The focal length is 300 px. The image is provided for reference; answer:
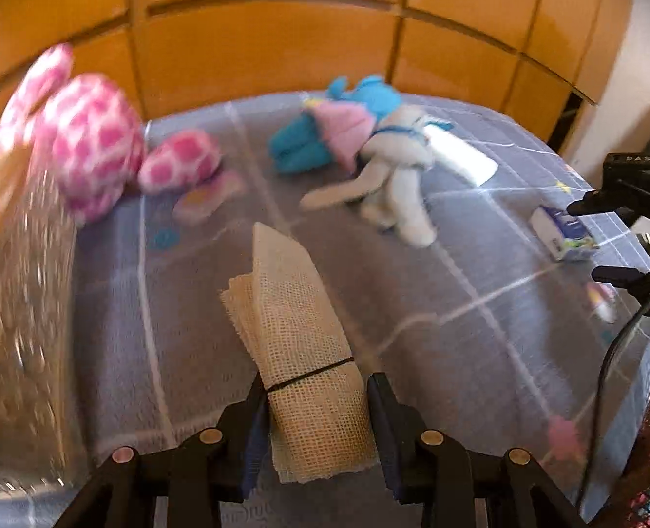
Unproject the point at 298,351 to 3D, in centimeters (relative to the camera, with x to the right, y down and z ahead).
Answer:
(-0.9, 3.2, 10.4)

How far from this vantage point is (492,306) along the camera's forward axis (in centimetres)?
17.3

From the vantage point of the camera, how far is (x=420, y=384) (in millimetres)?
134

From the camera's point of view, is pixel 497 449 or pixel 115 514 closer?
pixel 115 514

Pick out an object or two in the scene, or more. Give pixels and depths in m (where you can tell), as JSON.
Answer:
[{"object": "folded beige mesh cloth", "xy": [298, 331]}, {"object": "grey checked bedspread", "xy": [445, 312], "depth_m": 0.166}, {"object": "blurred glittery container", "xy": [6, 302]}, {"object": "grey plush", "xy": [396, 190], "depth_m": 0.205}]

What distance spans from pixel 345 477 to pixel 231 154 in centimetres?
26.1

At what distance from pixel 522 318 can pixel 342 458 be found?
157mm

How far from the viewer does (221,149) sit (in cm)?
25.8

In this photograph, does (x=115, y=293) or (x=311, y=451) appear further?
(x=115, y=293)

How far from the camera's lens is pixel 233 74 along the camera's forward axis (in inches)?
13.59

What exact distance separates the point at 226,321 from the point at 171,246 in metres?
0.072

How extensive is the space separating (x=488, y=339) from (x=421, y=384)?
5.7cm

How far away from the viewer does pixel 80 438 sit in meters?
0.089

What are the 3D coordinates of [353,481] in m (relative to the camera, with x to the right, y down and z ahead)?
(0.013, 0.090, 0.101)

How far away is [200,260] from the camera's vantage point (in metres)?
0.172

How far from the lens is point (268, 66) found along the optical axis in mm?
358

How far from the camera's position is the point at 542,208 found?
22.6 cm
